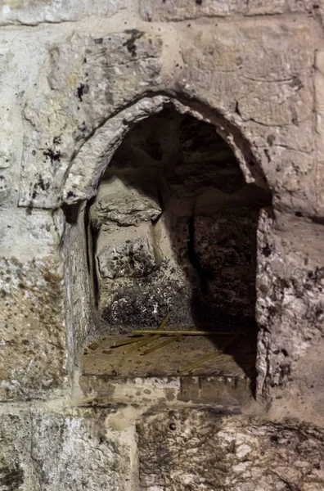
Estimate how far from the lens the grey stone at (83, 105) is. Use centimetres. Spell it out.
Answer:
One hundred ninety-three centimetres
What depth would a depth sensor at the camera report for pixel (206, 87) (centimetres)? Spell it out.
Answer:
One hundred eighty-eight centimetres
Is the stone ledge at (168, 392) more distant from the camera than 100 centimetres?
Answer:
Yes
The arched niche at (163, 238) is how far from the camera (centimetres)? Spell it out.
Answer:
Two hundred thirty-nine centimetres
